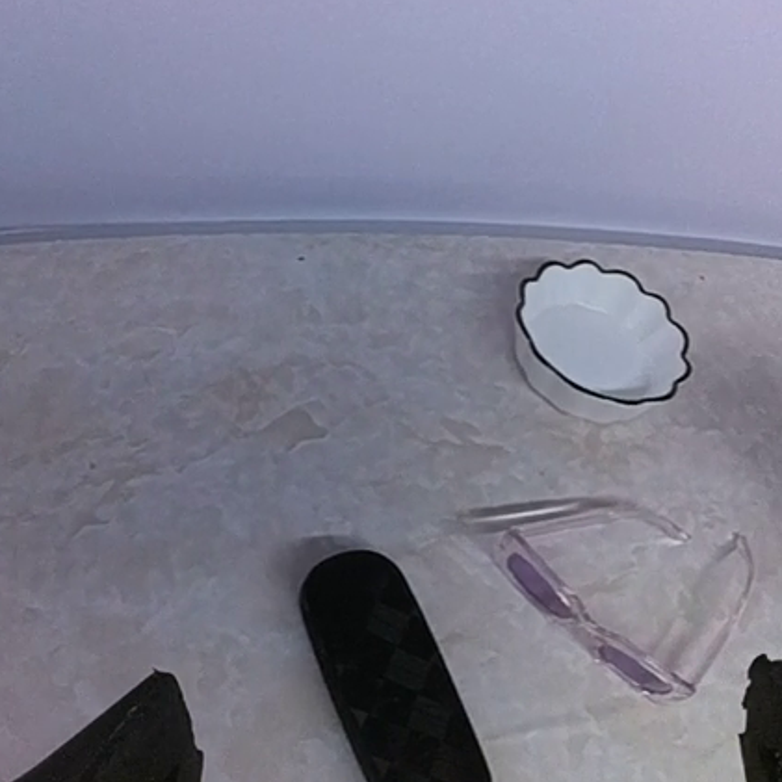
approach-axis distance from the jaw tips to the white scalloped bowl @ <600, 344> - 41.8 cm
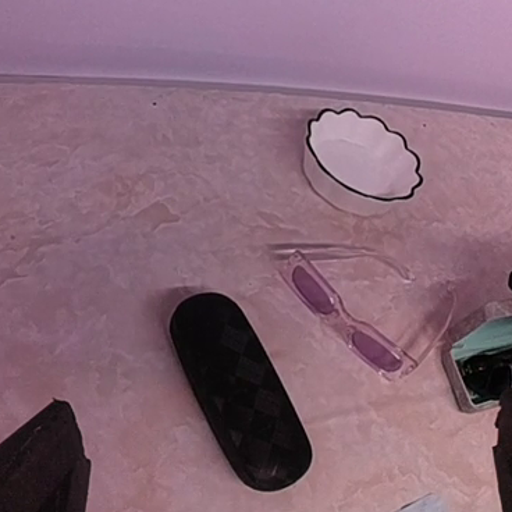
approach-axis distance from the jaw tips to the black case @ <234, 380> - 17.3 cm
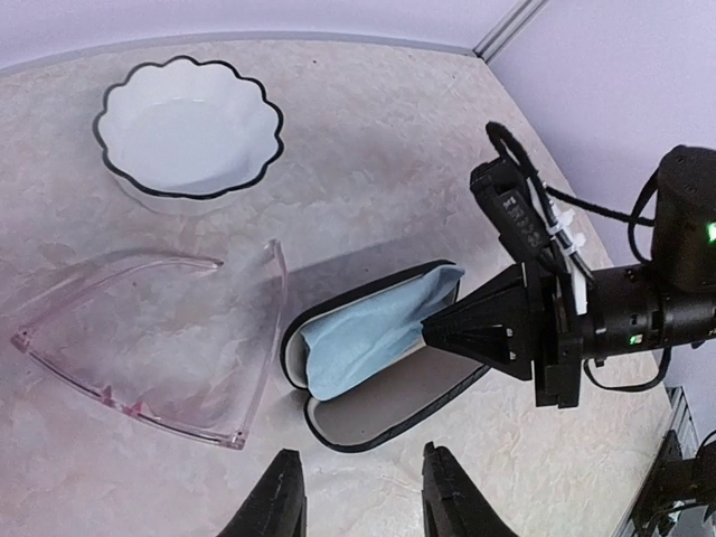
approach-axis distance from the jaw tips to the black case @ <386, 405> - 12.4 cm
